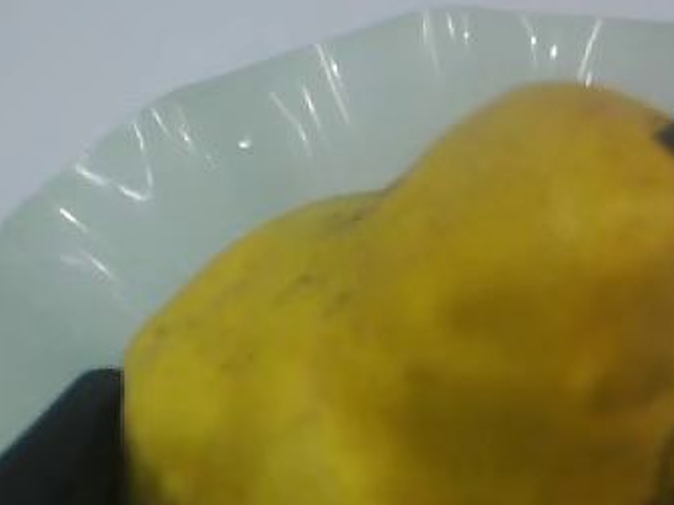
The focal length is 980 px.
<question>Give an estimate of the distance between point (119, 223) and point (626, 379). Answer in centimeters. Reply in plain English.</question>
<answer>Point (626, 379) lies at a distance from point (119, 223) of about 15.1 cm.</answer>
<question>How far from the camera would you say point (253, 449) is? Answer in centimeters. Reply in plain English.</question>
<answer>The camera sees point (253, 449) at a depth of 9.1 cm.</answer>
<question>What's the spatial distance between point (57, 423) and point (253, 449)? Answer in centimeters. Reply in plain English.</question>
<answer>distance from point (57, 423) to point (253, 449) is roughly 2.4 cm</answer>
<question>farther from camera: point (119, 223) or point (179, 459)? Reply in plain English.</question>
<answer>Of point (119, 223) and point (179, 459), the one farther from the camera is point (119, 223).</answer>
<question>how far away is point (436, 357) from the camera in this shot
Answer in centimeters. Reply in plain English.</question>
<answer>Along the camera's viewing axis, point (436, 357) is 8.5 cm out.</answer>
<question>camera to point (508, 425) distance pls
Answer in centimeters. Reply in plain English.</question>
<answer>Point (508, 425) has a depth from the camera of 8.5 cm.</answer>
